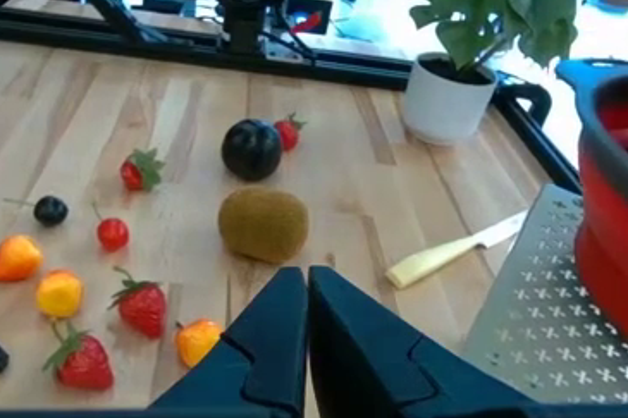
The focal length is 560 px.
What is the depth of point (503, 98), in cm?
77.2
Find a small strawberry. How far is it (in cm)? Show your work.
Location: (81, 362)
Edges: (76, 388), (86, 333)
Apparent span = √((86 − 76)² + (388 − 333)²) = 56 px
Actual span ≈ 3.2 cm
Depth = focal length × actual span / apparent span = 560 × 3.2 / 56 = 32.0 cm
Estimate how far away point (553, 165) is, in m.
0.642
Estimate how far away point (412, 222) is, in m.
0.525
